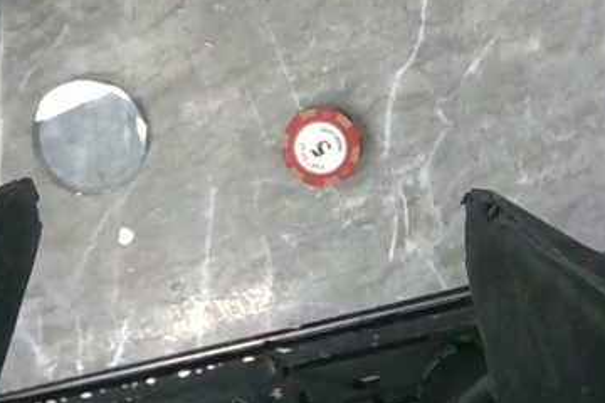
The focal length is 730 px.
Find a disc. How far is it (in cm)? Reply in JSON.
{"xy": [320, 135], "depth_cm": 37.0}
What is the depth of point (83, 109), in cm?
40.2
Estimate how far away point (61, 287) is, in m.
0.417
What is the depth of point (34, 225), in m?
0.153
